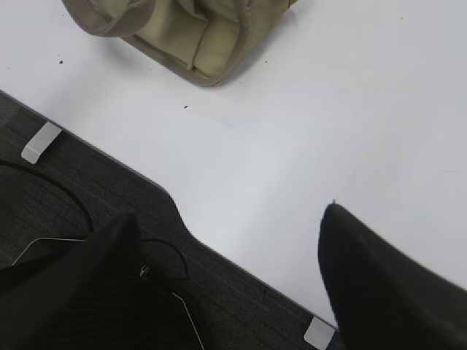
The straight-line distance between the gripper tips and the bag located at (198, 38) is 26.4 cm.
